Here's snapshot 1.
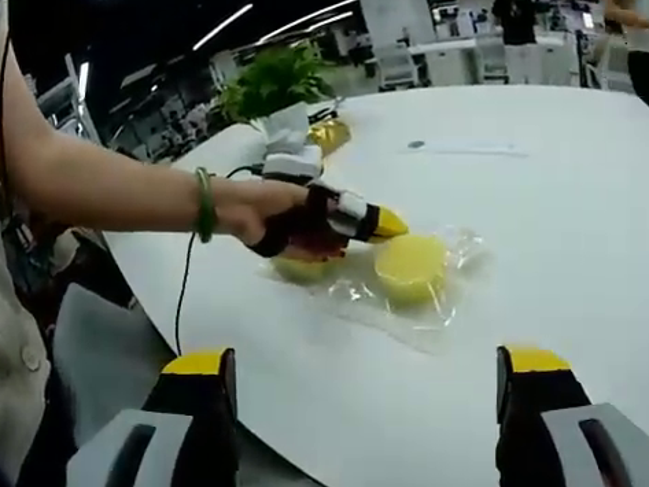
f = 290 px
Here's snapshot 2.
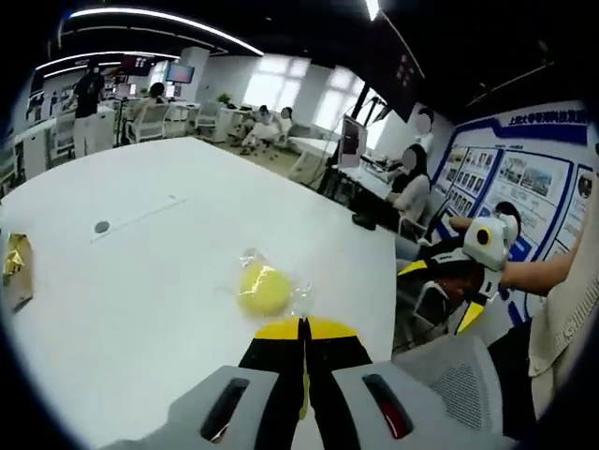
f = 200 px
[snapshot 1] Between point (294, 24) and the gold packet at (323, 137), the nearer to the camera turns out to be the gold packet at (323, 137).
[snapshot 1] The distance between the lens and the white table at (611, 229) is 23.0 cm.
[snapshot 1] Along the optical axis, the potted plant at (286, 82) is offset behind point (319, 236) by 42.8 cm.
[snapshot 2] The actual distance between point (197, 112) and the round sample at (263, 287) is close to 396.6 cm.
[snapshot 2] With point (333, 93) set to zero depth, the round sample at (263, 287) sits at -367.3 cm.
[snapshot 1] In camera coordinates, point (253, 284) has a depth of 42.0 cm.
